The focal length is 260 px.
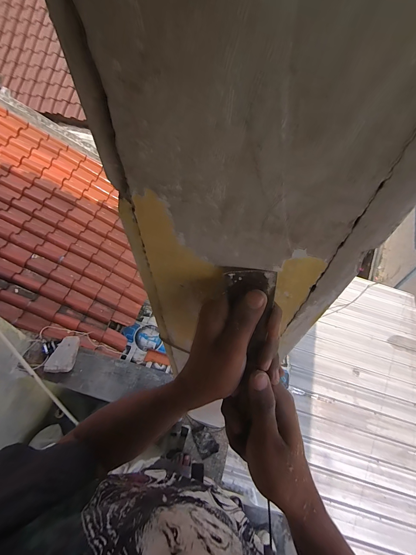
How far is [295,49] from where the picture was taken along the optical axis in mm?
106

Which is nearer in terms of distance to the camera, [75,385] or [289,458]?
[289,458]

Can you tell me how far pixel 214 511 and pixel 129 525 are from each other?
173 mm

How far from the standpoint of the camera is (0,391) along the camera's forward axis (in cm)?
144.7

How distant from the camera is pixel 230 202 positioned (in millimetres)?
177

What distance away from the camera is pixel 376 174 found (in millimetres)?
135

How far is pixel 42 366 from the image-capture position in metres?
1.46

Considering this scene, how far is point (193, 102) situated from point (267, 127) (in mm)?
40

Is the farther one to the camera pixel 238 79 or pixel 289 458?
pixel 289 458

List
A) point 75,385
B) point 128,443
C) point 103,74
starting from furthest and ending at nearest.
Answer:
point 75,385 > point 128,443 > point 103,74

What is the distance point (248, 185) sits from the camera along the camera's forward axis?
0.533 ft

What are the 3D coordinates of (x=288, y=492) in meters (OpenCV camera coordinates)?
(0.067, 0.180, 0.221)

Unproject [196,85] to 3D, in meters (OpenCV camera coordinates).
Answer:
(-0.006, -0.092, 0.127)

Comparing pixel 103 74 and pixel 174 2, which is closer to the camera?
pixel 174 2

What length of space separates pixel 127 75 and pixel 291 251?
147 mm

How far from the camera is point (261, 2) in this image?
0.10 m

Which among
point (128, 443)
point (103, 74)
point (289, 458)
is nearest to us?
point (103, 74)

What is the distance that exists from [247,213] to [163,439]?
224.4 centimetres

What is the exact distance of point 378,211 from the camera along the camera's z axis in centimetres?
15.2

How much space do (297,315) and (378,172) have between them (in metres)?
0.16

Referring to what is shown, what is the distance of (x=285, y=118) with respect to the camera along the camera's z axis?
0.418 feet

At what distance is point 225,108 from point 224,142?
0.02 metres

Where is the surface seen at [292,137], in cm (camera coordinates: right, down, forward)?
(4.3, -7.1, 13.3)
